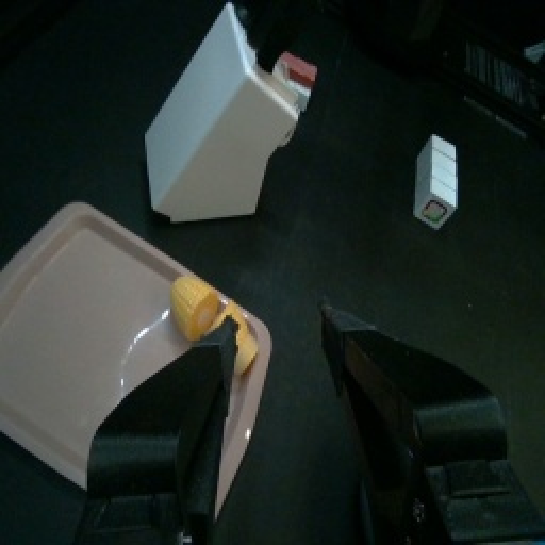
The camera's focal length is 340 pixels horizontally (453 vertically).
Is the distance from the camera to the point at (143, 454) greater than the distance to the pink cutting board at (86, 320)?
(A) No
(B) Yes
A
what is distance of the point at (224, 520) to the camera
(A) 363 mm
(B) 531 mm
(C) 248 mm
C
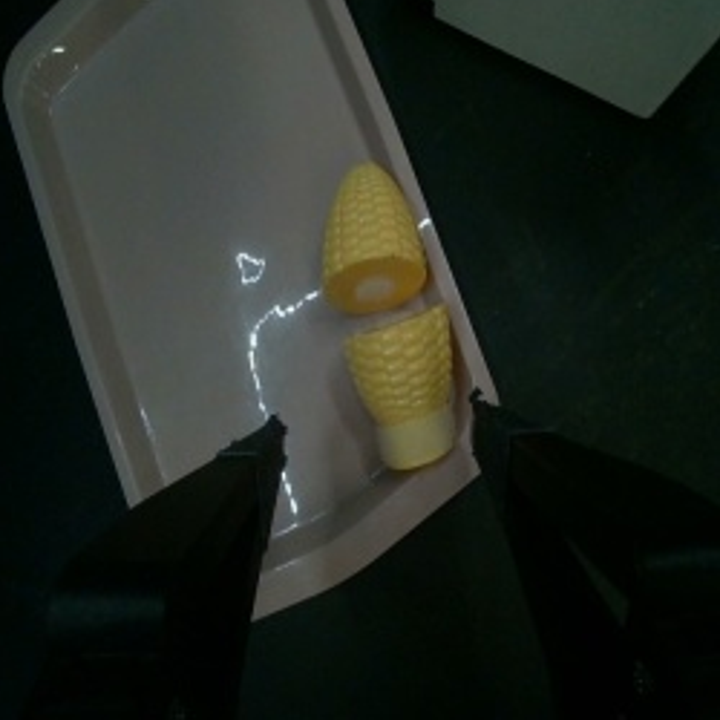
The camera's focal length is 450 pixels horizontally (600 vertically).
Is the distance from the camera to the corn at (401, 367) greater than the distance to the pale pink tray at (162, 249)?
(A) No
(B) Yes
A
what is distance of the point at (59, 505) to the camera
(A) 395 mm
(B) 203 mm
B
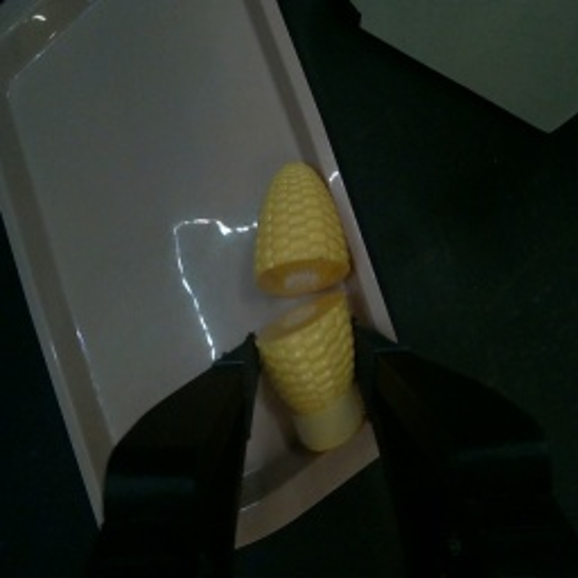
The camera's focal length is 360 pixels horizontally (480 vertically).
what is distance of the pale cutting board at (136, 251) to the camera
(A) 174 mm
(B) 288 mm
(C) 105 mm
A
